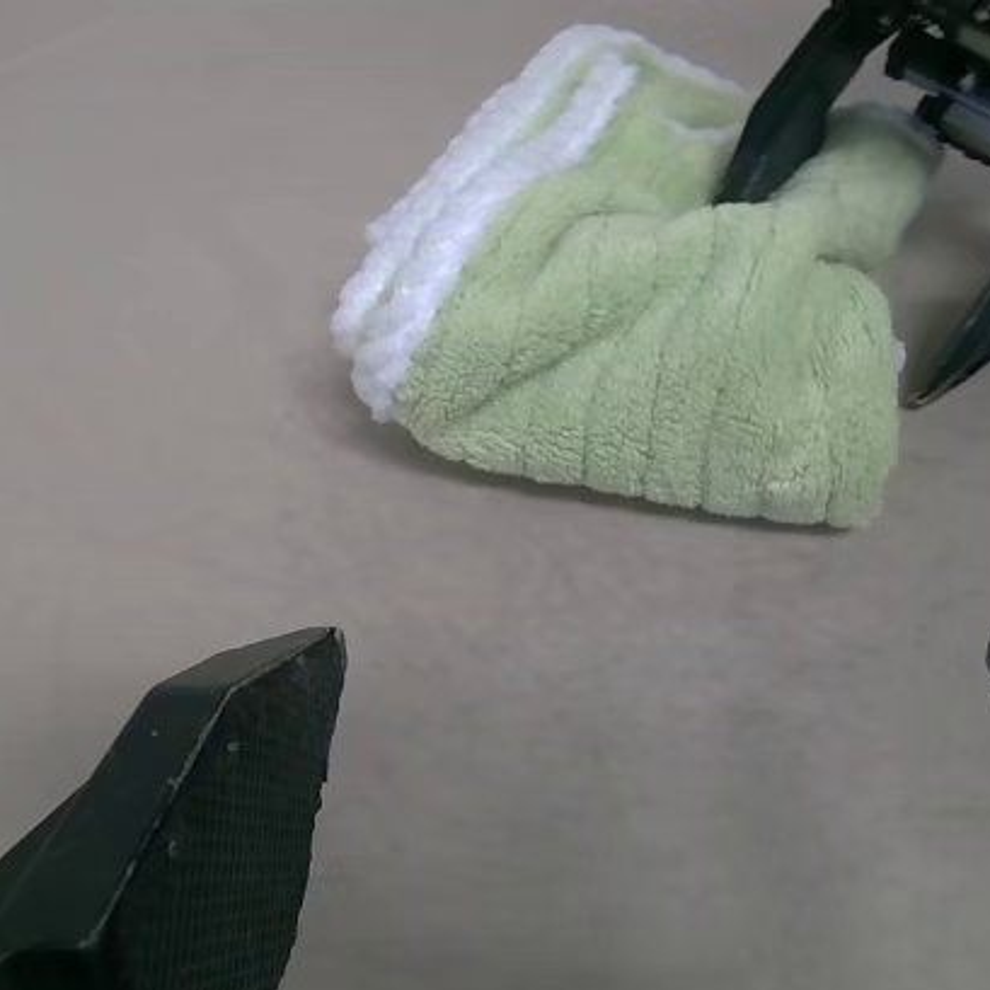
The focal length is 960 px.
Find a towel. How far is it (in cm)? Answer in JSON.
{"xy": [560, 315], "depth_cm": 18.8}
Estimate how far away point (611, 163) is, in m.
0.227
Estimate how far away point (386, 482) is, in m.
0.205
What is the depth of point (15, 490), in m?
0.203
